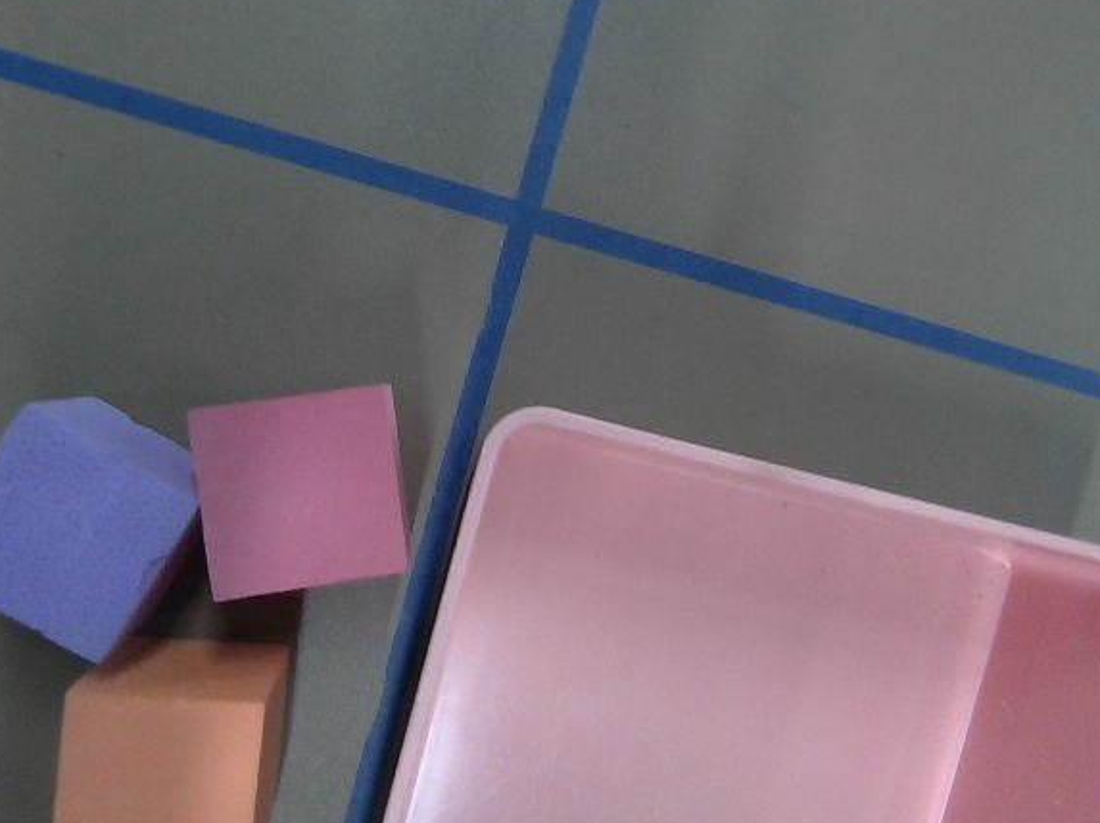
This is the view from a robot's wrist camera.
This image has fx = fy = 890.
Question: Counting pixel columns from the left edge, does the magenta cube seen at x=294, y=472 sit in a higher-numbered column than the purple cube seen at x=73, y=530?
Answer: Yes.

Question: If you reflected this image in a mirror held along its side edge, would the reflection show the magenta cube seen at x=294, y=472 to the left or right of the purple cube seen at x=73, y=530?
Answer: Left.

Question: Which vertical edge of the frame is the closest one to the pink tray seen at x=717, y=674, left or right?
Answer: Right.

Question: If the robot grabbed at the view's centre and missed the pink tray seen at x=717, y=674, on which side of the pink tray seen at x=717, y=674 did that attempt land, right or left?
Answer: Left.

